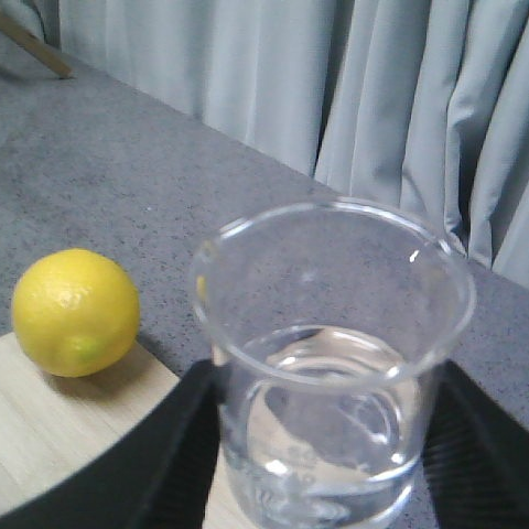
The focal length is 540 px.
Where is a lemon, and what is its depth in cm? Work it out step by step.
Position in the image: (74, 300)
Opposite edges: (56, 252), (95, 370)
Apparent size = √((95 − 56)² + (370 − 252)²) = 124 px
Real size ≈ 6.9 cm
Depth = focal length × real size / apparent size = 540 × 6.9 / 124 = 30.0 cm
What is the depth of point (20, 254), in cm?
42.4
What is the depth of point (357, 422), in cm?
9.9
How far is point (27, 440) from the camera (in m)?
0.27
